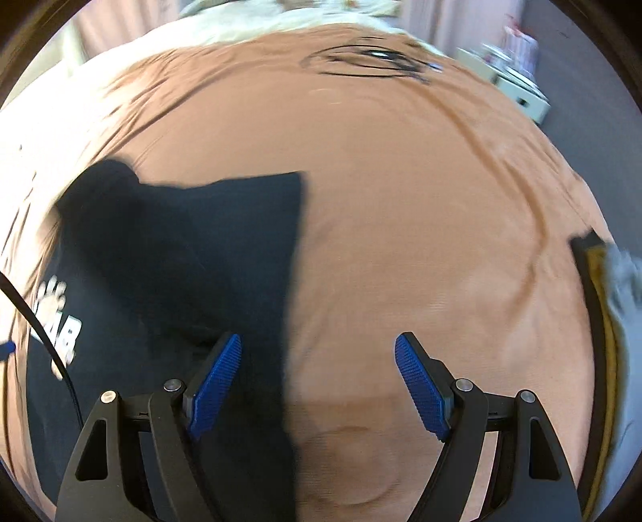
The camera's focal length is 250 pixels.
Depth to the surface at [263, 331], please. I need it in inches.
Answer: 7.1 inches
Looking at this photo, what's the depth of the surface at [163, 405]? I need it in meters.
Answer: 0.063 meters
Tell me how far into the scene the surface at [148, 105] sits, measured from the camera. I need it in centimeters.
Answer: 35.4 centimeters
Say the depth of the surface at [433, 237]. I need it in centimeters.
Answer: 22.1 centimeters
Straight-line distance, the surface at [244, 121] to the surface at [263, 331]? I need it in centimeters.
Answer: 27.3 centimeters
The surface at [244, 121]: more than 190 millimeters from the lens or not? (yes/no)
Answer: Yes
